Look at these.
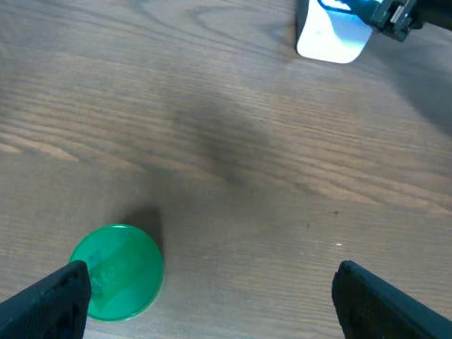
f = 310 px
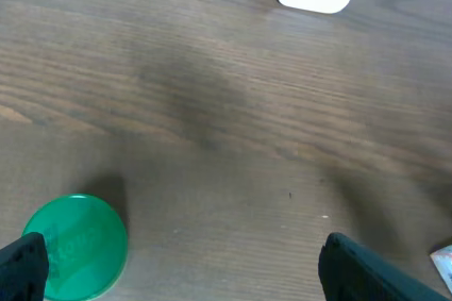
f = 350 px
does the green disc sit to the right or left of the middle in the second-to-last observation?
Left

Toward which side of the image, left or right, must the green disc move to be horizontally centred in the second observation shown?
Right

